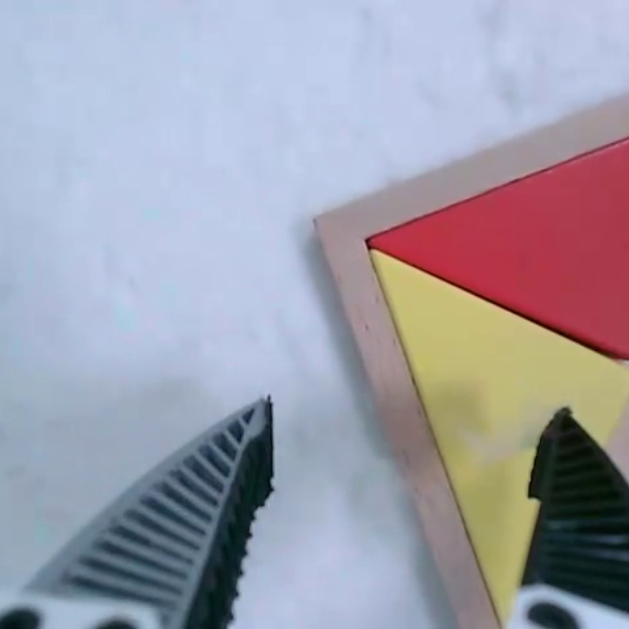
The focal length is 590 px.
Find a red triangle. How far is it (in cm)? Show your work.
Pixel: (581, 237)
Edge pixels: (545, 169), (619, 358)
Apparent span = √((619 - 545)² + (358 - 169)²) = 203 px
True span ≈ 4.6 cm
Depth = focal length × true span / apparent span = 590 × 4.6 / 203 = 13.4 cm
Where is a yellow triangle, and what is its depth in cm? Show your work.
Pixel: (492, 380)
Edge pixels: (434, 437), (628, 368)
Apparent span = √((628 - 434)² + (437 - 368)²) = 206 px
True span ≈ 4.6 cm
Depth = focal length × true span / apparent span = 590 × 4.6 / 206 = 13.2 cm
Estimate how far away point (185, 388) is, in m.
0.15
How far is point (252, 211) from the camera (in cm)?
15.4
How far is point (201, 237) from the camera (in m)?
0.15
